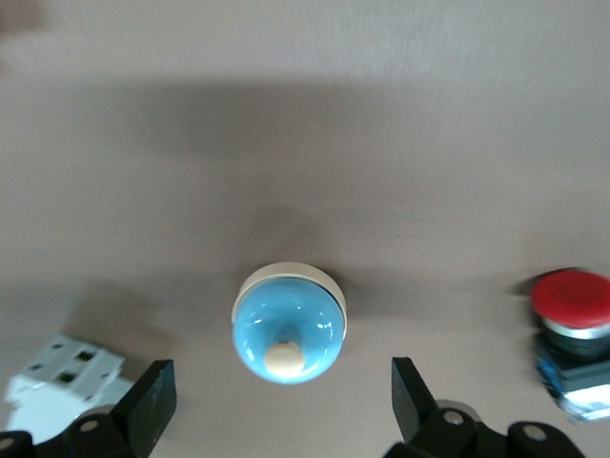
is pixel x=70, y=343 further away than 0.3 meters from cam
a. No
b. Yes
a.
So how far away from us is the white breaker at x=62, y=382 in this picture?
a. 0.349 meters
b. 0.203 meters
b.
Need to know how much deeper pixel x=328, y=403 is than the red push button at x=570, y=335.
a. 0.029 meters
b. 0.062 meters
b.
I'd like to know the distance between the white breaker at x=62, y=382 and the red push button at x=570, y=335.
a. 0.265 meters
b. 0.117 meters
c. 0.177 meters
a.
